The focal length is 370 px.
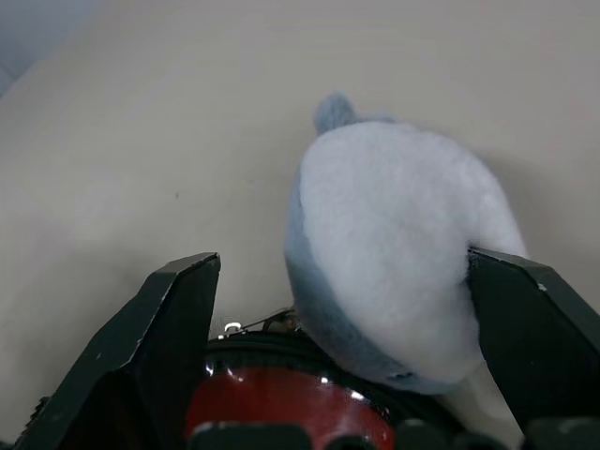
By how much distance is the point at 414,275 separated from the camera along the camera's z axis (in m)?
0.088

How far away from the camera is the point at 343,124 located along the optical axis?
125 mm

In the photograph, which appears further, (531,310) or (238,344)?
(238,344)

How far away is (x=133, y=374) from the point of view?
5.8 centimetres

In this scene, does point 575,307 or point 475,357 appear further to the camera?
point 475,357

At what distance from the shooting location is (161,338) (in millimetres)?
65

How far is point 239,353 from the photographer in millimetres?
137

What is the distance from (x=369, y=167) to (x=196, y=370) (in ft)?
0.212

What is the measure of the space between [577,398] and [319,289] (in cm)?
5.2

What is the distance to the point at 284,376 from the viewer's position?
12.9cm

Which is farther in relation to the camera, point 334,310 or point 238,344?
point 238,344

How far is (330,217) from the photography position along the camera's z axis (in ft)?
0.297

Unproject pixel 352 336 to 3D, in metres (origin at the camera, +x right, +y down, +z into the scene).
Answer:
(0.014, 0.027, 0.090)

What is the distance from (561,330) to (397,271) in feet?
0.110

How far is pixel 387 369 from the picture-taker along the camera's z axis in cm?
9.3

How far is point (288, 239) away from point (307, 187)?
0.015 m

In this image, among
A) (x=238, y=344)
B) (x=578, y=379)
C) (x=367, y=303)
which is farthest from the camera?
(x=238, y=344)

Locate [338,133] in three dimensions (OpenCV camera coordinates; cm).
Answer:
(1.2, -2.6, 10.4)

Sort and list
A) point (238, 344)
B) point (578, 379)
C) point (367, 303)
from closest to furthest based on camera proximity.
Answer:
point (578, 379) < point (367, 303) < point (238, 344)

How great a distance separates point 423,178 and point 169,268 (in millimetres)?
67

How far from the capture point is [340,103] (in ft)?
0.425

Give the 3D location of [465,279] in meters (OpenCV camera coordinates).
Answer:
(0.042, 0.014, 0.091)

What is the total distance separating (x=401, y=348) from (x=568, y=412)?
3.3 cm
